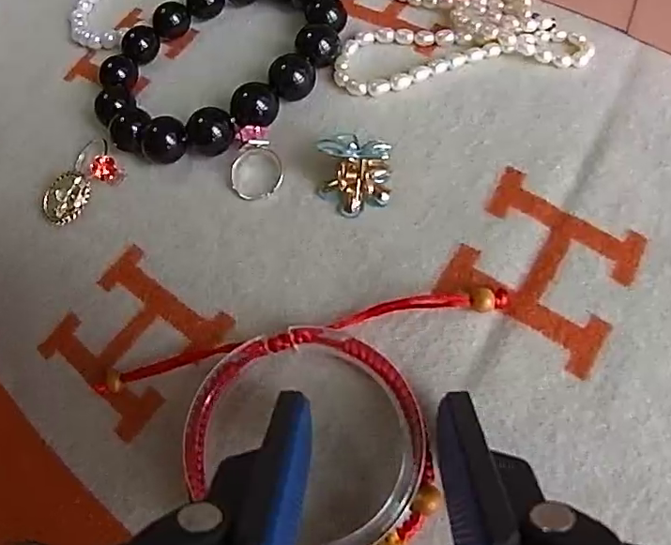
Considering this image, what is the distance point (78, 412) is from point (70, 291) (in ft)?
0.127

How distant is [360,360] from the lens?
5.45 inches

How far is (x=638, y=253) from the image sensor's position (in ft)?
0.456

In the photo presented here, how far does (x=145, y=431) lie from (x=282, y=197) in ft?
0.249

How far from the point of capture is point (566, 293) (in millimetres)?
138

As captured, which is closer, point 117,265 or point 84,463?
point 84,463

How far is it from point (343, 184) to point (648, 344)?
9.2cm

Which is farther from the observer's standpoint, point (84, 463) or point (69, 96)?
point (69, 96)

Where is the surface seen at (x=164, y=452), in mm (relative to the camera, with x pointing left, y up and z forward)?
(45, -47, 139)

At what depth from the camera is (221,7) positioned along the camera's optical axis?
8.03 inches

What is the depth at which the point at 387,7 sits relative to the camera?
0.193m

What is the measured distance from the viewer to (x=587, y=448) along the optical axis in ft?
0.399

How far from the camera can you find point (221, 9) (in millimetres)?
204

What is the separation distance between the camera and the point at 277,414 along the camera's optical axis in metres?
0.114

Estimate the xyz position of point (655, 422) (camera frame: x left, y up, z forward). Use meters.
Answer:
(-0.077, -0.037, 0.120)

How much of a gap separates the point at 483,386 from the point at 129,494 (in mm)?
95

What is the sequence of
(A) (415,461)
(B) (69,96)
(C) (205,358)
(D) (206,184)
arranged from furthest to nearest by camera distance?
1. (B) (69,96)
2. (D) (206,184)
3. (C) (205,358)
4. (A) (415,461)

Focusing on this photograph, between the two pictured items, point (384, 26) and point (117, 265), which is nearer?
point (117, 265)

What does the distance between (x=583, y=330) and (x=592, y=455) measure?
0.031 meters

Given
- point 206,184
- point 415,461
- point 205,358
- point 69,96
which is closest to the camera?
point 415,461

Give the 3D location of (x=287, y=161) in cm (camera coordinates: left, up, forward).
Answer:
(1.5, 3.3, 17.0)

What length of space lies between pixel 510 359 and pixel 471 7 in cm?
12.1

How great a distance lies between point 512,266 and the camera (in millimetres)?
144
